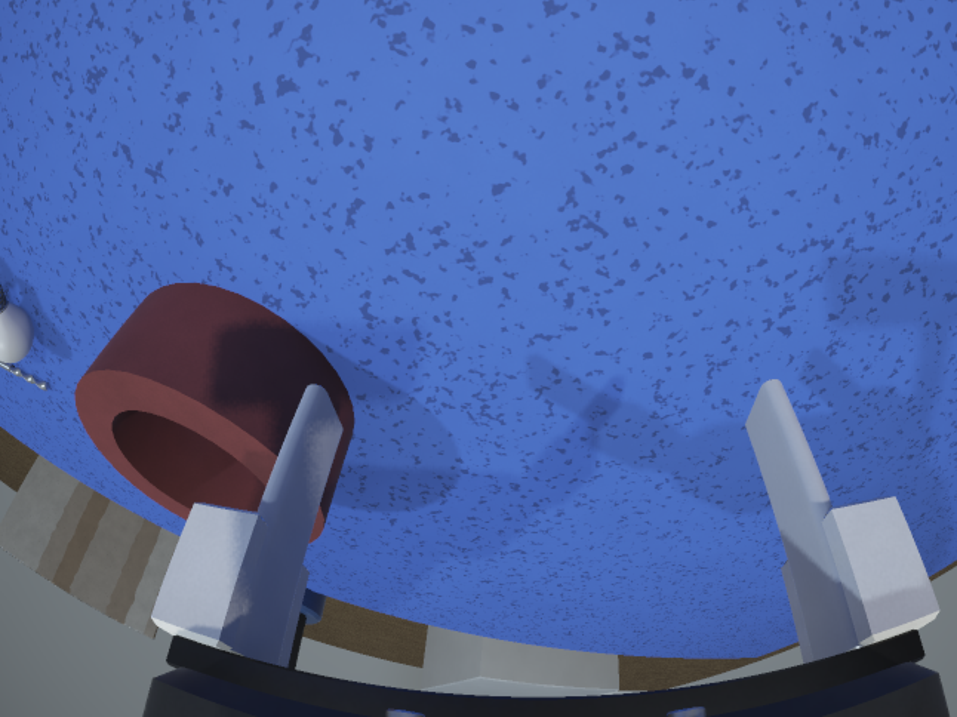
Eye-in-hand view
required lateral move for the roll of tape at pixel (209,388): Left.
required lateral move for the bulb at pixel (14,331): Left.
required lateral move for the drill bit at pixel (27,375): Left.
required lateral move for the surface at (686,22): Right.
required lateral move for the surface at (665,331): Right.
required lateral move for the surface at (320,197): Left.
